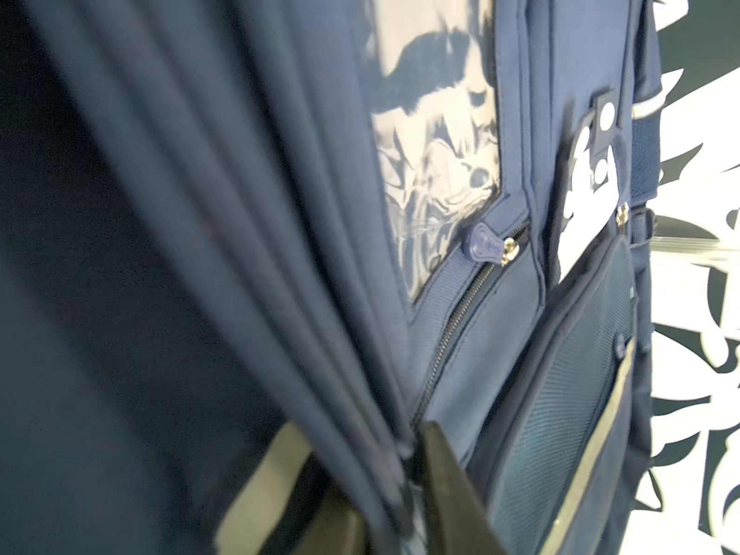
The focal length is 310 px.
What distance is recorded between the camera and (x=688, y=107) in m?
0.313

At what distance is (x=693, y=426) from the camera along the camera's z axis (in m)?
0.539

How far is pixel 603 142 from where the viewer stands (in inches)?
6.59

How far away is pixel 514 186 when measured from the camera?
11.9 centimetres

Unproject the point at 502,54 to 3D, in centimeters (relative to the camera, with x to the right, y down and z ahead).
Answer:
(4.5, -7.0, 9.8)

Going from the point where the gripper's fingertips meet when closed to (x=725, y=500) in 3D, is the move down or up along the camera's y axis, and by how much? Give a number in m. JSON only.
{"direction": "down", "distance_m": 0.313}

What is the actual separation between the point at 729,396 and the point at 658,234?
0.301 m

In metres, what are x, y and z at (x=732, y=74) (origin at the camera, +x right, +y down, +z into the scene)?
(0.356, -0.186, 0.266)

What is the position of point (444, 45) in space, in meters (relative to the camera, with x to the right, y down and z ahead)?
(0.020, -0.059, 0.081)

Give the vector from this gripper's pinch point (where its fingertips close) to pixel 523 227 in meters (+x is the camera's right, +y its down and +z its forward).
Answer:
(0.058, -0.068, 0.031)

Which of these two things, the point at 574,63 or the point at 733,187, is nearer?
the point at 574,63

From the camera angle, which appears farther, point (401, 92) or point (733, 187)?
point (733, 187)

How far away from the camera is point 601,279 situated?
17.5cm

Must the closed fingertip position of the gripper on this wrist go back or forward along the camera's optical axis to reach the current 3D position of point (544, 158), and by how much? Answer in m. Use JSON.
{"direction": "forward", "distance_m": 0.033}

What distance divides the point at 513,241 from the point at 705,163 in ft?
1.626

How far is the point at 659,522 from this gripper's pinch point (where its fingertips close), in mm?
794

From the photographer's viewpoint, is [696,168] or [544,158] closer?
[544,158]

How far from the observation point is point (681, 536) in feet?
1.718

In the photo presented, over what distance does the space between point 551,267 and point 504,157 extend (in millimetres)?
66

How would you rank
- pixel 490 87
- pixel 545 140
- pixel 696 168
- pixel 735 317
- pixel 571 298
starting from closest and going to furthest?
1. pixel 490 87
2. pixel 545 140
3. pixel 571 298
4. pixel 696 168
5. pixel 735 317

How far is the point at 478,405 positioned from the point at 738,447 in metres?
0.745

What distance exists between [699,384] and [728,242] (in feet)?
0.853

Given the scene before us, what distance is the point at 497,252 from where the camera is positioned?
0.114m

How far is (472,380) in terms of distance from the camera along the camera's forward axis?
0.113 meters

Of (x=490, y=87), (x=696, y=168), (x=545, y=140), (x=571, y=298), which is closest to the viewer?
(x=490, y=87)

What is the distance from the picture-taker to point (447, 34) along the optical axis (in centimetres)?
8.1

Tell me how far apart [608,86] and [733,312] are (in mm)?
680
